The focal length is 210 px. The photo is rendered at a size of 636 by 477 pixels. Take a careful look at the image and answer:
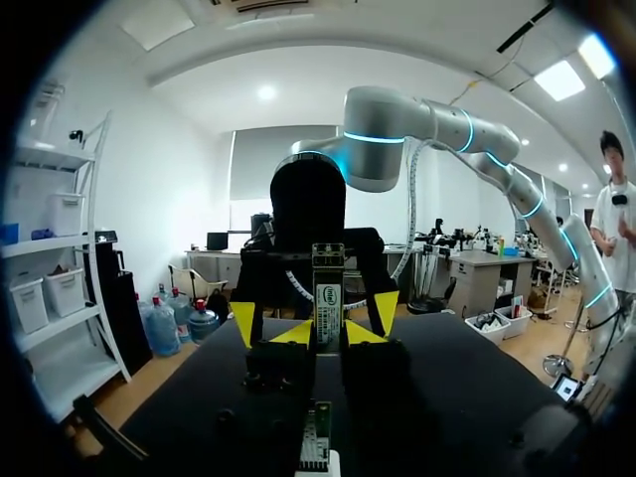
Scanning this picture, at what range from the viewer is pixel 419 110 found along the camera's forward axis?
25.6cm

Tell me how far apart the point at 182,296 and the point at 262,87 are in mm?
2288

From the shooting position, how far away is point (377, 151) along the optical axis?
283 mm

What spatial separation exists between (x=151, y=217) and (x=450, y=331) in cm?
248.5

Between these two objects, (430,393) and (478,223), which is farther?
(478,223)

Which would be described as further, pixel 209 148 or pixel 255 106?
pixel 209 148

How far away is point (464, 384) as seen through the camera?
0.809ft

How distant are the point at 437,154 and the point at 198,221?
3667 mm

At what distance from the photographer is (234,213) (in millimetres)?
2894

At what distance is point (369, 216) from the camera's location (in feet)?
9.50

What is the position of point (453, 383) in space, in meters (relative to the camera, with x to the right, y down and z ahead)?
(0.223, 0.249, 0.258)

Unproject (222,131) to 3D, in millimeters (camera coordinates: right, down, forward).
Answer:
(-1693, -1782, 2691)

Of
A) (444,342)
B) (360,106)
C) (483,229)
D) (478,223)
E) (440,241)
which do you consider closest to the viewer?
(360,106)

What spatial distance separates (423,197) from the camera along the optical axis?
2880 mm

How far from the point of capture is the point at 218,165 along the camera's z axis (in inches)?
111.20

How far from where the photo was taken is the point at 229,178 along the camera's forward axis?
2.85 m

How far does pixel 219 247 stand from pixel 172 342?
1.44 m
